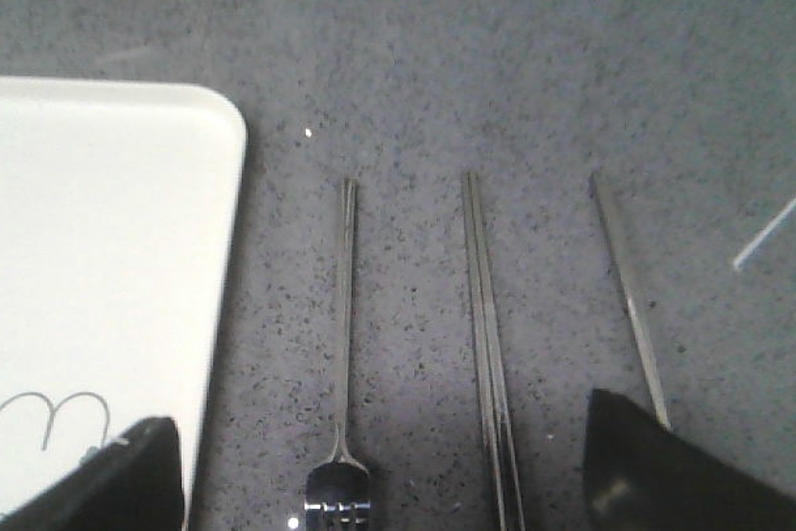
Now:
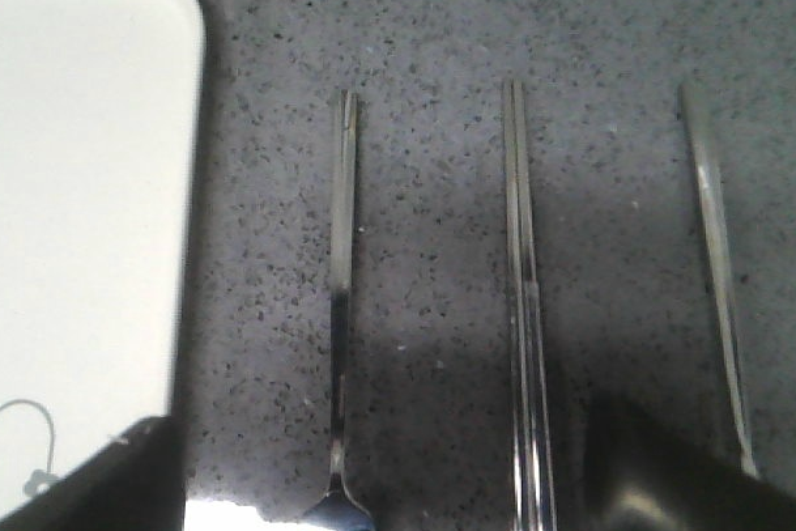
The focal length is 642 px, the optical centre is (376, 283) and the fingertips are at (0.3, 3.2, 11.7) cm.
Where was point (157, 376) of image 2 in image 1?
[198, 369]
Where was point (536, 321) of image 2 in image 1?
[494, 331]
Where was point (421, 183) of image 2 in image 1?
[403, 239]
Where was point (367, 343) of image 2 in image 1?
[363, 351]
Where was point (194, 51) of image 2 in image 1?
[238, 150]
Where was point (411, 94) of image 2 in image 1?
[395, 181]
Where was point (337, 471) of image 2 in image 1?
[340, 439]
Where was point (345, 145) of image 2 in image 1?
[347, 214]
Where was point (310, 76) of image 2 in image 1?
[321, 169]
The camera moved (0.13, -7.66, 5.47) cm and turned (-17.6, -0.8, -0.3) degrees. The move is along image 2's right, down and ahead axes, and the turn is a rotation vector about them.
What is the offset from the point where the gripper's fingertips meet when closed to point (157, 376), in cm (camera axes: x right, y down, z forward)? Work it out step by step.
Same point in image 1: (198, 369)
Lens distortion: small
Corrected for the turn = (198, 369) rotated by (17.6, 0.8, 0.3) degrees = (207, 169)
Parallax in y = 169 - 376 = -207 px
Pixels from centre = 169 - 283 = -114 px
Depth = (focal length × move down - pixels from centre × move ahead) / parallax = (642 × (-7.66) - (-114) × 5.47) / (-207) = (-4917.72 - (-623.58)) / (-207) = -4294.14 / (-207) = 20.7 cm
Right of the camera = (x - centre x) × depth / focal length = (157 - 376) × 20.7 / 642 = -7.1 cm
Down from the camera = (y - centre y) × depth / focal length = (376 - 283) × 20.7 / 642 = 3.0 cm
From the fingertips = (right, down, depth) - fingertips = (-7.1, 3.0, 20.7) - (0.3, 3.2, 11.7) = (-7.4, -0.2, 9.0) cm
Would the fingertips close on that exact spot? no
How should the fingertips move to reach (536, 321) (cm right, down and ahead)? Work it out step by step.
Same point in image 1: (494, 331)
Lens distortion: small
Corrected for the turn = (494, 331) rotated by (17.6, 0.8, 0.3) degrees = (507, 131)
Parallax in y = 131 - 321 = -190 px
Pixels from centre = 131 - 283 = -152 px
Depth = (focal length × move down - pixels from centre × move ahead) / parallax = (642 × (-7.66) - (-152) × 5.47) / (-190) = (-4917.72 - (-831.44)) / (-190) = -4086.28 / (-190) = 21.5 cm
Right of the camera = (x - centre x) × depth / focal length = (536 - 376) × 21.5 / 642 = 5.4 cm
Down from the camera = (y - centre y) × depth / focal length = (321 - 283) × 21.5 / 642 = 1.3 cm
From the fingertips = (right, down, depth) - fingertips = (5.4, 1.3, 21.5) - (0.3, 3.2, 11.7) = (5.1, -1.9, 9.8) cm
Would the fingertips close on that exact spot? no
